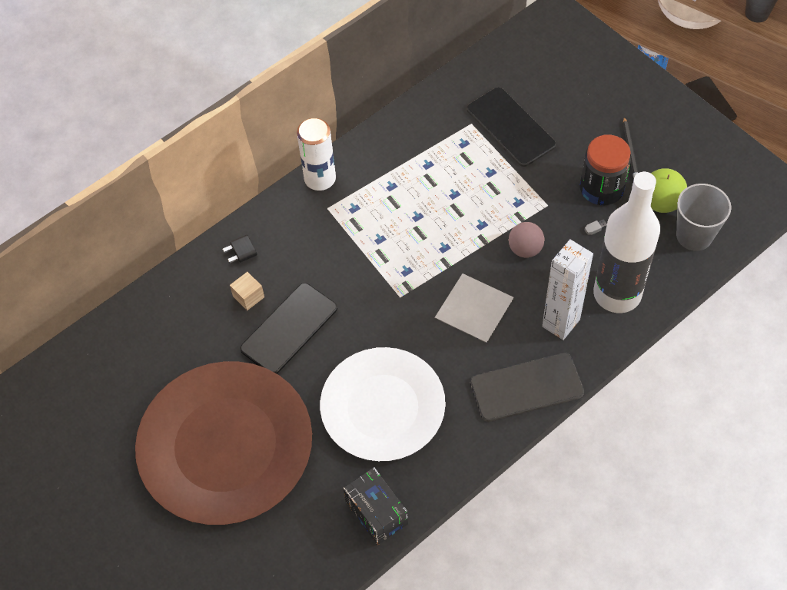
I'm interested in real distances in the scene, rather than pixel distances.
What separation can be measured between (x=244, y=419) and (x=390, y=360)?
237 millimetres

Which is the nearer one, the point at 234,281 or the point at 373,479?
the point at 373,479

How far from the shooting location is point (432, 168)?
209.7 cm

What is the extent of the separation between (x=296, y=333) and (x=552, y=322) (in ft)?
1.297

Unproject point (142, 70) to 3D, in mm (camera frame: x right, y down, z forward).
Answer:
(-666, -597, 3319)

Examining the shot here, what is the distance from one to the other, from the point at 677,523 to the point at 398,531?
1059mm

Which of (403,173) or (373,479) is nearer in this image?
(373,479)

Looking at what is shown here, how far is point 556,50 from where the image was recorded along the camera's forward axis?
87.35 inches

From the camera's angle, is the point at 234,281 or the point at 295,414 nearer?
the point at 295,414

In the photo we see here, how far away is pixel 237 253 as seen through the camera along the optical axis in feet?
6.585

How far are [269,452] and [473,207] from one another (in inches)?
21.02

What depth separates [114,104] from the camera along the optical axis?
10.707 feet

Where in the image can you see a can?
[317,154]

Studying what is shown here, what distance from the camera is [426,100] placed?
2171 mm

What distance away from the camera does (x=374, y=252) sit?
2017mm

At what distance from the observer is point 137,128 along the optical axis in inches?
126.82

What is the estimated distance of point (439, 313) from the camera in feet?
6.414

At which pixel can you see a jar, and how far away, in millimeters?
(605,170), 1965 millimeters

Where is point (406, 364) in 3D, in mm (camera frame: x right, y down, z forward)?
(19, 106, 1900)
